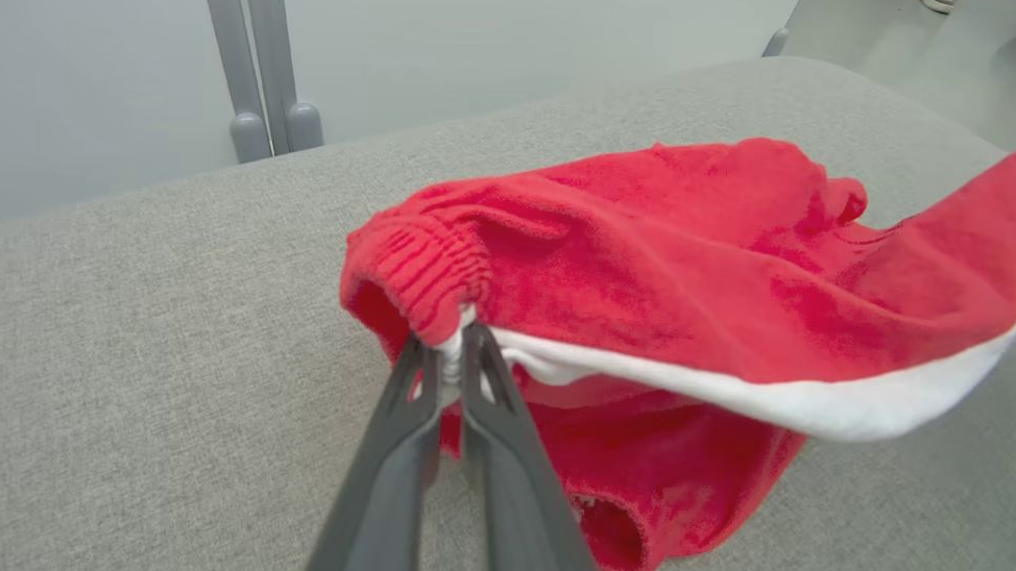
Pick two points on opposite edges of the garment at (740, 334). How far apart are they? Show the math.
Physical size ≈ 14.4 cm
Edges: (707, 145), (768, 491)
Size in pixels = sqrt((768 - 707)^2 + (491 - 145)^2) = 351 px
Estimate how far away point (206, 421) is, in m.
0.204
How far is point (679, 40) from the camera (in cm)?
85.7
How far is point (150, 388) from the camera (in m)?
0.213
